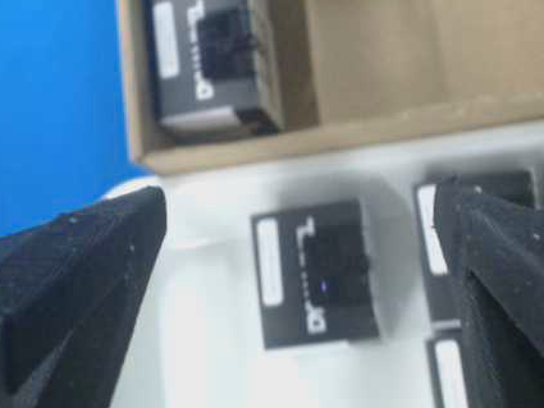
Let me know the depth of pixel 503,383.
12.7cm
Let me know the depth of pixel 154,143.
36.4cm
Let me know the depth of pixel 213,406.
39.0cm
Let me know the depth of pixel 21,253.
10.9cm
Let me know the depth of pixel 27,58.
44.4cm
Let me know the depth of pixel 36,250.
11.1cm
